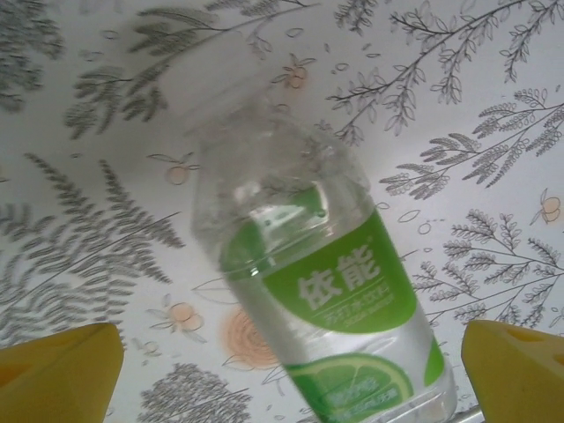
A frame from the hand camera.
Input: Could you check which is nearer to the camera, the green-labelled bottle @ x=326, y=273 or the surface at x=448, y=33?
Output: green-labelled bottle @ x=326, y=273
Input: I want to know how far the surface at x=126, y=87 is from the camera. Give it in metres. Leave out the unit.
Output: 0.134
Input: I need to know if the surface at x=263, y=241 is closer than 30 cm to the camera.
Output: yes
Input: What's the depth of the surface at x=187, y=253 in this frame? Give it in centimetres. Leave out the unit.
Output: 15.6
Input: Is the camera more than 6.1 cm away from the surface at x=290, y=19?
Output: yes
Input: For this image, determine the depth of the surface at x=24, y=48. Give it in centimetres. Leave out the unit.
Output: 12.6
